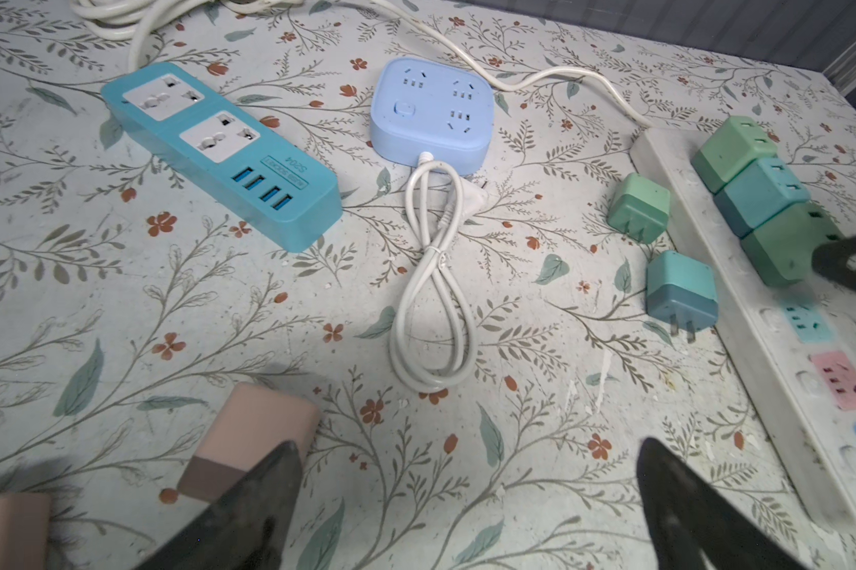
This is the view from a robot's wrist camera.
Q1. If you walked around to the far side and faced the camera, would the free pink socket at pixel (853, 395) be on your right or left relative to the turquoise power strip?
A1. left

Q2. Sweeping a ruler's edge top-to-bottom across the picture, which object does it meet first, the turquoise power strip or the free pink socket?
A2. the turquoise power strip

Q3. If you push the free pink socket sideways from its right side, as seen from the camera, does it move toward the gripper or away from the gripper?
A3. toward the gripper

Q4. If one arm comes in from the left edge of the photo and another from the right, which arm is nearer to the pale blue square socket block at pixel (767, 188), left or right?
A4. right

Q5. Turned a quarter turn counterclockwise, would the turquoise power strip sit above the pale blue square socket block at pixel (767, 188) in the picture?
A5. no

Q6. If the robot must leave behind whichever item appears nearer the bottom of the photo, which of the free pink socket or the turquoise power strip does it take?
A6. the turquoise power strip

